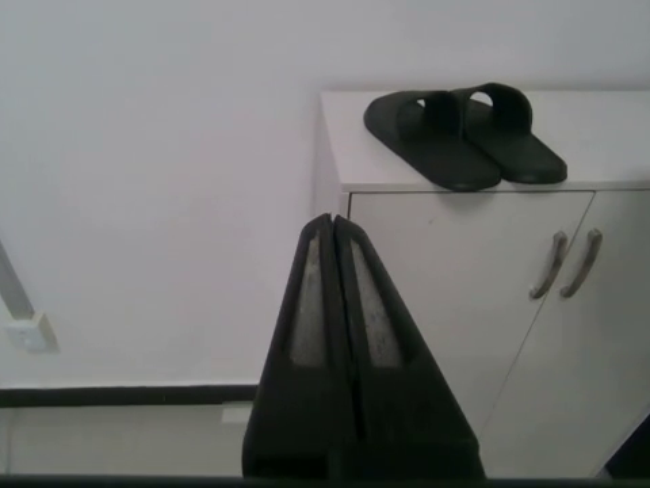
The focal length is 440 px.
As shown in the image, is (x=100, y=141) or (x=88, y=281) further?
(x=88, y=281)

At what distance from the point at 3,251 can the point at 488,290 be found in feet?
2.36

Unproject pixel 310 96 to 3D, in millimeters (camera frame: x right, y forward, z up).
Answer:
(-22, 596, 199)

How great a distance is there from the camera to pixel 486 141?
0.44m

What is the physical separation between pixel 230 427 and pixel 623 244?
771mm

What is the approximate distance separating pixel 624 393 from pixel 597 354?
4.75 inches

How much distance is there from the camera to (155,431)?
2.878 feet

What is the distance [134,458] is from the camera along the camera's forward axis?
84.0 cm

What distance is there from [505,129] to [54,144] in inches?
22.66

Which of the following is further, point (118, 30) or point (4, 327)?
point (4, 327)

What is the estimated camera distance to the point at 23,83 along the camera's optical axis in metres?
0.54

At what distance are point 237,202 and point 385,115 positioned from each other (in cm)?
29.6

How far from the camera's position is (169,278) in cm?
73.6

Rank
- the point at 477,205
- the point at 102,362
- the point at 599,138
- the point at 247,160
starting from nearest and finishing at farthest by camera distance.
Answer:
the point at 477,205, the point at 599,138, the point at 247,160, the point at 102,362

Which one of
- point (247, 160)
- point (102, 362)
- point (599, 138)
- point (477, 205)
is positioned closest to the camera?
point (477, 205)

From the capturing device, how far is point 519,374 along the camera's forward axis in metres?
0.58

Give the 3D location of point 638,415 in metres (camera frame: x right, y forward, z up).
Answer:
(0.464, 0.671, -0.255)

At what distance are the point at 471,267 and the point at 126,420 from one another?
79.4cm

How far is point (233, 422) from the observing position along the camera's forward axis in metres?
0.91

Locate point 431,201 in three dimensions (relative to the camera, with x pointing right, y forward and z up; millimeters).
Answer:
(93, 400, 38)

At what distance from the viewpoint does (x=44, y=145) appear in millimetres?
582

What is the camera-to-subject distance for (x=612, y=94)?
0.65m
